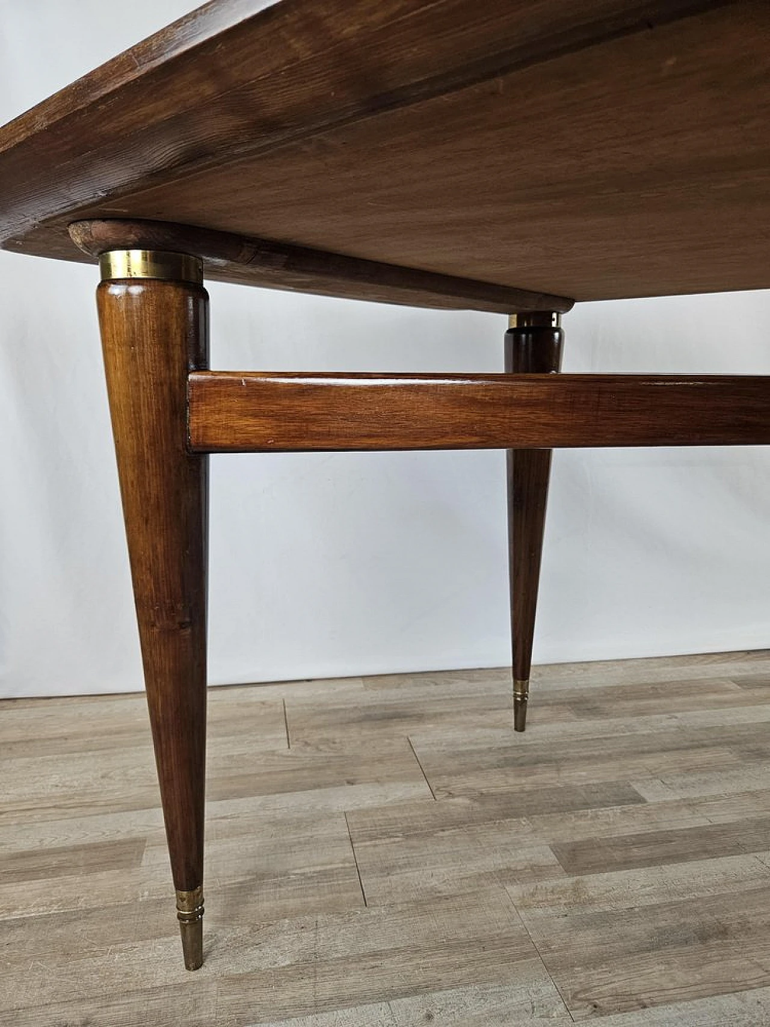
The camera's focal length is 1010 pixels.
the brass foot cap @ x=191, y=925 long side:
8 centimetres
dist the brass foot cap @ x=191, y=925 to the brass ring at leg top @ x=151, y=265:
62 centimetres
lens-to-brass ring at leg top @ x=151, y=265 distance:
86 centimetres
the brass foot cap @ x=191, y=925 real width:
2 centimetres
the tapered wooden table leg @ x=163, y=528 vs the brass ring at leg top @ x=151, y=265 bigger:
The tapered wooden table leg
